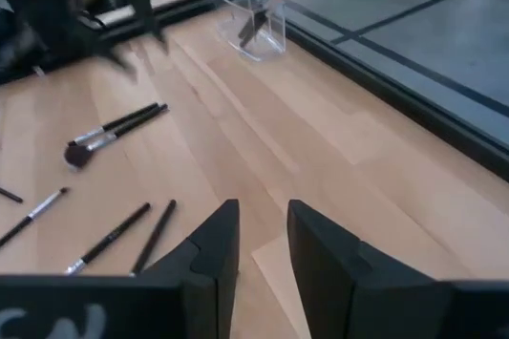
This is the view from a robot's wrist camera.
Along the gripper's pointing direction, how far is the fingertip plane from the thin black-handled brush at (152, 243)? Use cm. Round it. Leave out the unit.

16

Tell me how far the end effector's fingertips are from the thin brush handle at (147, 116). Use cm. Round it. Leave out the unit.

36

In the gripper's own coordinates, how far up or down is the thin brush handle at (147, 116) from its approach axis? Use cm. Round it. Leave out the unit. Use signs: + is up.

-3

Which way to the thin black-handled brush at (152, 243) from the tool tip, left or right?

left

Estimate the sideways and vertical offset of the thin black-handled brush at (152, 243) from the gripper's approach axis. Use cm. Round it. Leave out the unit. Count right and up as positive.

(-9, -12)

